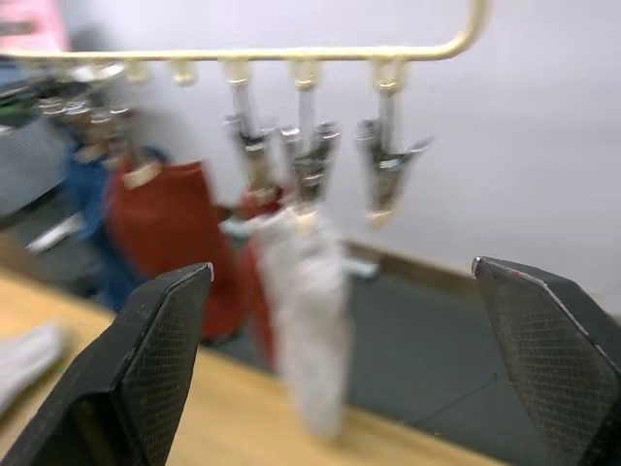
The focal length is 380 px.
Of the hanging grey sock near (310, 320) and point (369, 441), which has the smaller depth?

Should be the hanging grey sock near (310, 320).

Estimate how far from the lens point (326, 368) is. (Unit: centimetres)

Roughly 22.6 centimetres.

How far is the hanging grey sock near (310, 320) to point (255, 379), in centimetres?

Around 15.7 centimetres, point to point.

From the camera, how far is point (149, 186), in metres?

That's 0.271 metres.

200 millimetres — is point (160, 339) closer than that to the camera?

Yes

